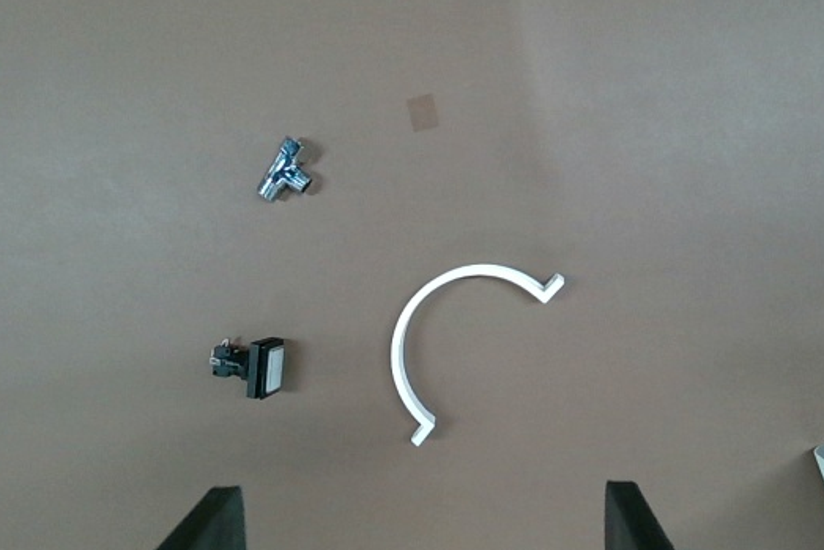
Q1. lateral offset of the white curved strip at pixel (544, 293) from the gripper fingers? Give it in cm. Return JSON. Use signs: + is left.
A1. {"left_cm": -7.8}

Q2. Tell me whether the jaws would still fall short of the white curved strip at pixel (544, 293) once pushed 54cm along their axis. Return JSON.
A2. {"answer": false}

